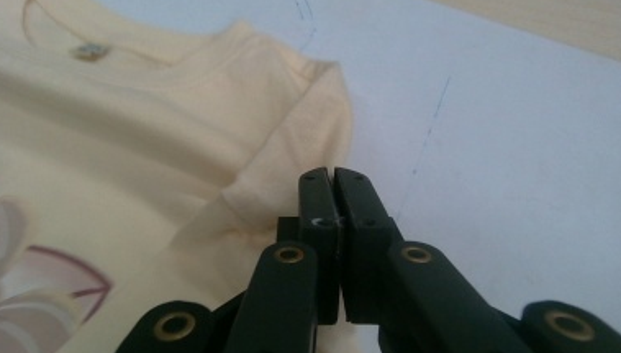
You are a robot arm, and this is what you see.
Along the camera's viewing axis, the surface at x=346, y=145 is 0.145 meters out.
By my estimate, the surface at x=40, y=334 is 0.114 meters from the camera.
The camera is separated from the surface at x=562, y=245 by 0.137 meters.
Of the surface at x=344, y=279 and the surface at x=185, y=125, the more distant from the viewpoint is the surface at x=185, y=125.
Checking the surface at x=125, y=197 against the surface at x=341, y=36, the one with less depth is the surface at x=125, y=197.
